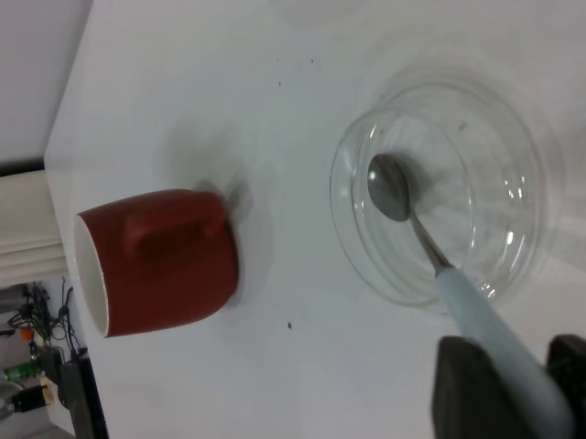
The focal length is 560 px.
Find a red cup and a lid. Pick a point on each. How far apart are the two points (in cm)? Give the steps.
Red cup: pixel (157, 261), depth ~ 33.5 cm
Lid: pixel (494, 147), depth ~ 18.8 cm
Offset in the image plane ~ 15.6 cm
Depth offset = 33.5 - 18.8 = 14.7 cm
Distance = sqrt(offset in the image plane**2 + depth offset**2) = sqrt(15.6**2 + 14.7**2) = 21.4 cm
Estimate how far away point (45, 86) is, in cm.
69.1
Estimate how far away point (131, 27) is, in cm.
46.2
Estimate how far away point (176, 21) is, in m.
0.39
